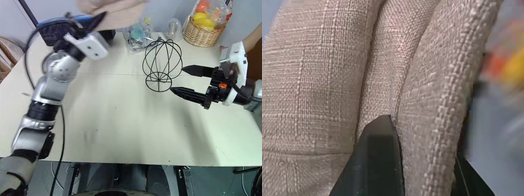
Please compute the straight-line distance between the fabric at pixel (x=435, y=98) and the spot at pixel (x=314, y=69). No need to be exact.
2 inches
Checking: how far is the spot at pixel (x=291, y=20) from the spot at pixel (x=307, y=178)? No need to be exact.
2 inches
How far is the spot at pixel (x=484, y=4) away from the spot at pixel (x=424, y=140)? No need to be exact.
1 inch
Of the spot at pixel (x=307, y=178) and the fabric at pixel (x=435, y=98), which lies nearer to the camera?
the fabric at pixel (x=435, y=98)
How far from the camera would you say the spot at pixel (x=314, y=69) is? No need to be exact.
4 inches
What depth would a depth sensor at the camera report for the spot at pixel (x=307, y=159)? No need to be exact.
4 inches
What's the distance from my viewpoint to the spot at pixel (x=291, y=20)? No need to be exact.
5 inches
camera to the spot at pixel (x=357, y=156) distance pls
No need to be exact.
3 inches
